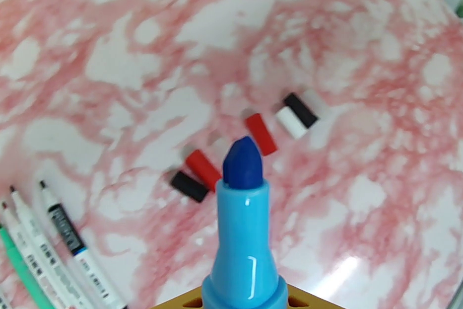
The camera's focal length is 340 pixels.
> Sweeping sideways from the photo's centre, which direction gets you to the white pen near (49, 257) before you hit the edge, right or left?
left
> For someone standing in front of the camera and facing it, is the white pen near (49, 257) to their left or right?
right
